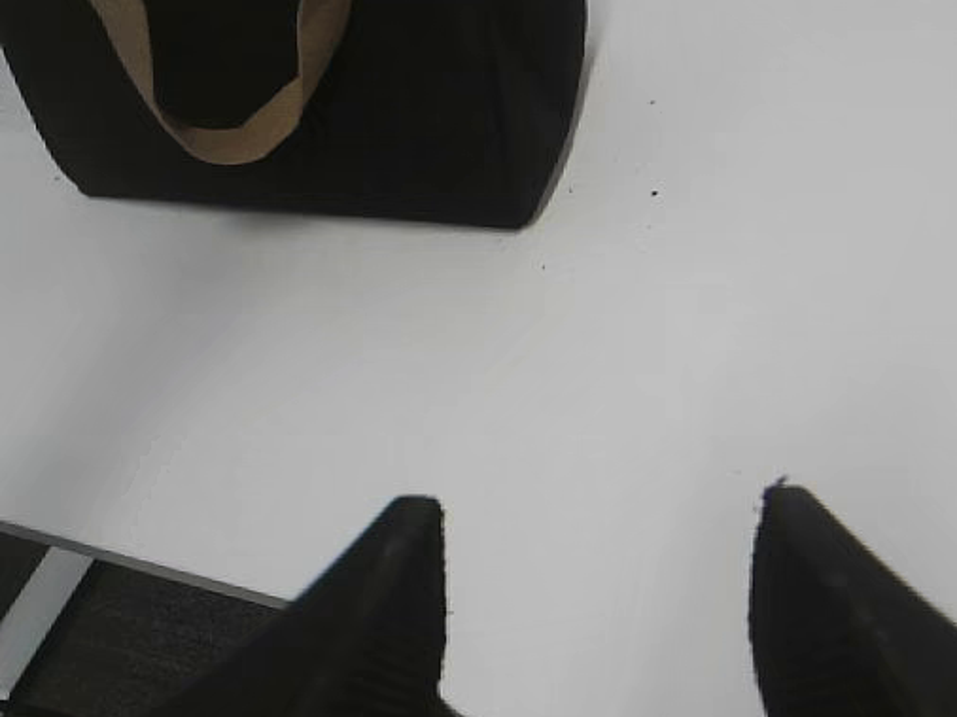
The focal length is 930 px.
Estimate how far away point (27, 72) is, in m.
0.455
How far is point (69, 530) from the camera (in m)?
0.385
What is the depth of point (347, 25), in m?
0.403
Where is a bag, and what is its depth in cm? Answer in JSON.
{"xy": [401, 84], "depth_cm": 41.9}
